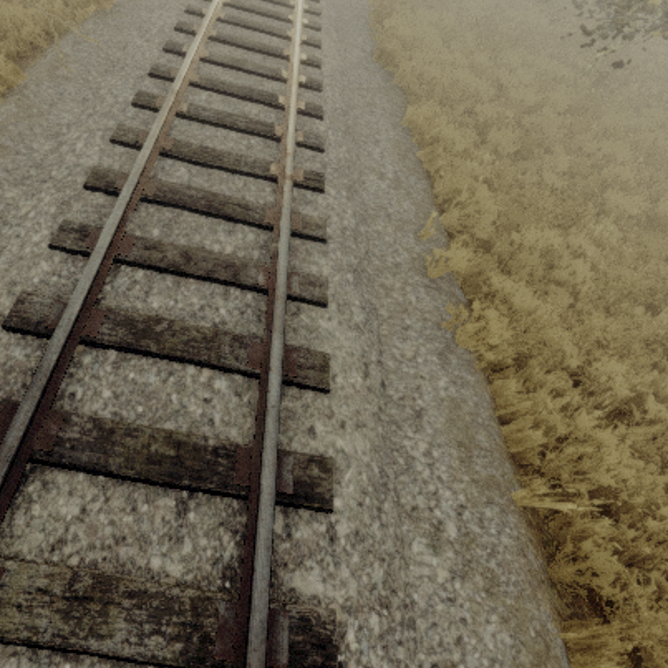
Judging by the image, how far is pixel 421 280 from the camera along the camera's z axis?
5942mm

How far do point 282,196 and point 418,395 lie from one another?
2.48 meters

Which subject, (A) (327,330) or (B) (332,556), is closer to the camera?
(B) (332,556)

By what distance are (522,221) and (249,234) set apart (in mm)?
4110

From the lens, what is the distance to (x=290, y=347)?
4327 mm

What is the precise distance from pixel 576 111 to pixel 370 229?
847cm

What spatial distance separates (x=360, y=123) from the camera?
27.5 ft

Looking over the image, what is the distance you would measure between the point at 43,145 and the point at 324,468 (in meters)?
4.76

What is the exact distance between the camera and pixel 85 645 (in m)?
2.45

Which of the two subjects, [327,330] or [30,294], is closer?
[30,294]

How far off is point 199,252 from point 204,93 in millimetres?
3586

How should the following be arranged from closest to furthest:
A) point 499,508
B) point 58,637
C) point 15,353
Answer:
point 58,637
point 15,353
point 499,508

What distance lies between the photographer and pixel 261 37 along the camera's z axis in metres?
9.38

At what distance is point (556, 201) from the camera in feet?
28.8

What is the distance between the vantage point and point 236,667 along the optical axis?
2.62m

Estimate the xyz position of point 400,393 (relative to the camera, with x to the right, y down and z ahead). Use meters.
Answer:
(0.54, 0.52, 4.66)

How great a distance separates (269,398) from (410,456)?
127 cm

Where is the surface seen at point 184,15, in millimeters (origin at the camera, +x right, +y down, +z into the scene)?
(-2637, -5550, 9084)

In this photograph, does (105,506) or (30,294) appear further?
(30,294)

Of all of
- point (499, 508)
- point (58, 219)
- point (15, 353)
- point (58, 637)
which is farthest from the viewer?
point (58, 219)

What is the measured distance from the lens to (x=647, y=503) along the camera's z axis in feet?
16.7

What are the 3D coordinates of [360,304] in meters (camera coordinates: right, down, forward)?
(0.22, -0.28, 5.17)

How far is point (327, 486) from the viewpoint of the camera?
3.55 m
